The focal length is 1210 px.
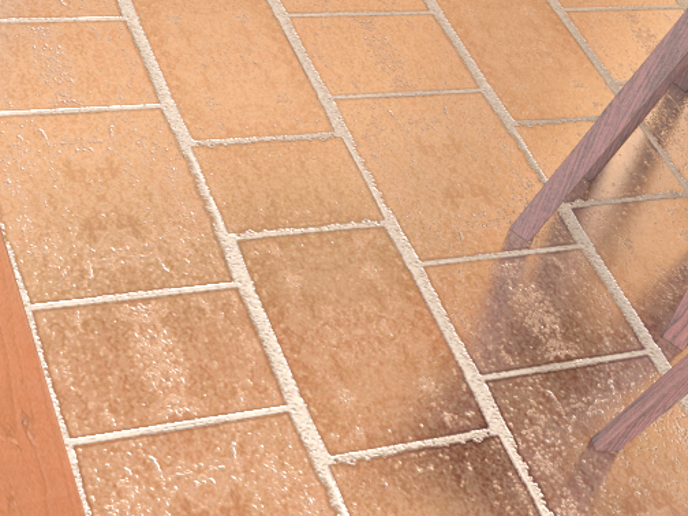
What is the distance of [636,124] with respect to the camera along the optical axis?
2.73 m

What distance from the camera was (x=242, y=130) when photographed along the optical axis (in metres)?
2.67

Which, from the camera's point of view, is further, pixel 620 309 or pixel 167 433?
pixel 620 309

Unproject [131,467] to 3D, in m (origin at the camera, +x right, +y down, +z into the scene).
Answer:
(-0.36, 0.35, 2.00)

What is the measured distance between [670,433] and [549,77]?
3.57ft

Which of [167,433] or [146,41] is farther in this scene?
[146,41]

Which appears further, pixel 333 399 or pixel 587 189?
pixel 587 189

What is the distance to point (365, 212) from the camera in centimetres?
260

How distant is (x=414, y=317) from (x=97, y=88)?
86 centimetres

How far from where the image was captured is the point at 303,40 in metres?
2.96

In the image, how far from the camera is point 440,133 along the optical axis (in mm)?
2856

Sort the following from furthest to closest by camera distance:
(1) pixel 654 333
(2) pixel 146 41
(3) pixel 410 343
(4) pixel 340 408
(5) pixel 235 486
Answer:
(2) pixel 146 41, (1) pixel 654 333, (3) pixel 410 343, (4) pixel 340 408, (5) pixel 235 486

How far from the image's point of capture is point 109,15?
2.82 metres

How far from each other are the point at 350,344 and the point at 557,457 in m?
0.45

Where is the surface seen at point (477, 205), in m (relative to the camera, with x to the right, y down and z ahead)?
(0.29, -0.11, 2.72)

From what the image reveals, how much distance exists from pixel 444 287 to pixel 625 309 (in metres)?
0.41

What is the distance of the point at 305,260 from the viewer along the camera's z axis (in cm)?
245

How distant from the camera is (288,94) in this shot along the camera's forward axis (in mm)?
2799

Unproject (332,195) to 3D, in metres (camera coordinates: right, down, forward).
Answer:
(-0.03, -0.13, 2.61)

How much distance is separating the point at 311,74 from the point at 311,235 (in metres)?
0.53

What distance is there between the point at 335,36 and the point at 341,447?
1.22 m

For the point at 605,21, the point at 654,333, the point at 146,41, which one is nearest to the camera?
the point at 654,333

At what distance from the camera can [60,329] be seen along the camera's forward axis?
2.16 metres
